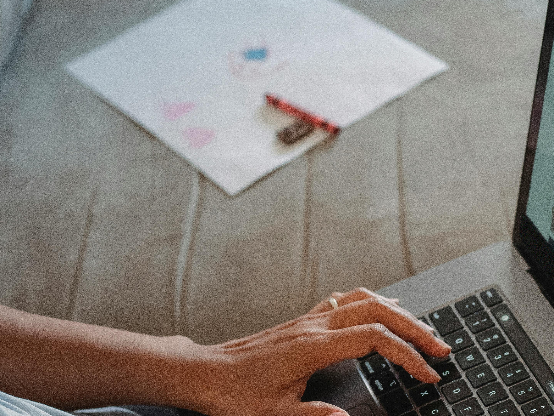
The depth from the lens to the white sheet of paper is 114.2 cm.
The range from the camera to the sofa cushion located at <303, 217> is 100.9 cm.
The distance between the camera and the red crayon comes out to 107.8 cm.
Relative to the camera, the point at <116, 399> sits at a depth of 84.7 cm.
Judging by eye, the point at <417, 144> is 105.4 cm from the camera.
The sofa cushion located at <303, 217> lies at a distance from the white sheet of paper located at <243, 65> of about 22.3 cm.
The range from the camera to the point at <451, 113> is 107.8 cm.
